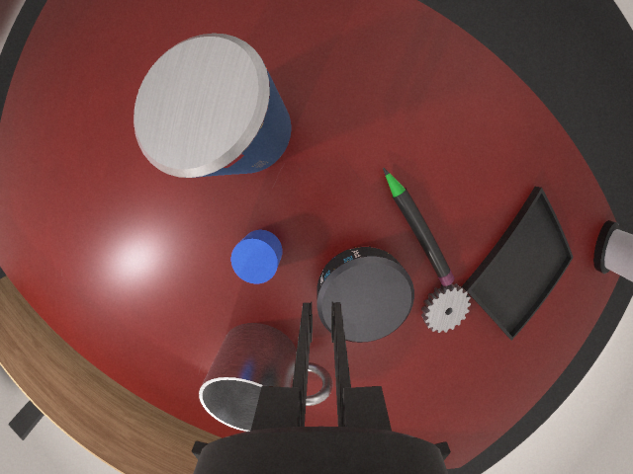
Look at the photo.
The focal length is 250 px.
(1) Is moving up or moving down in the wrist cam view what aims the gripper at the marker @ (x=420, y=229)?
Solution: The gripper should go up.
(2) Fingertips: closer than 8 cm to the gear @ (x=439, y=305)?
Solution: no
(3) You're looking through the wrist camera. How would you move to aim straight at the cylinder @ (x=257, y=257), in cm? A rough figure will do.
Solution: Slide 5 cm left and 3 cm up.
(4) How far to the left or right of where the gripper is pointing is the mug @ (x=256, y=365), in cm? A rough figure will do.
Solution: About 5 cm left, I think.
(5) Lateral offset direction of the tray @ (x=521, y=266) relative to the TCP: left or right?
Solution: I'd say right.
(6) Compared with the jaws, is the can @ (x=211, y=110) on the left or the right?
Solution: Left for the can @ (x=211, y=110).
(7) teleop check: sideways distance from claw to the surface at (x=374, y=143), in cm? A rough figure will do.
Solution: Estimate: 4 cm right.
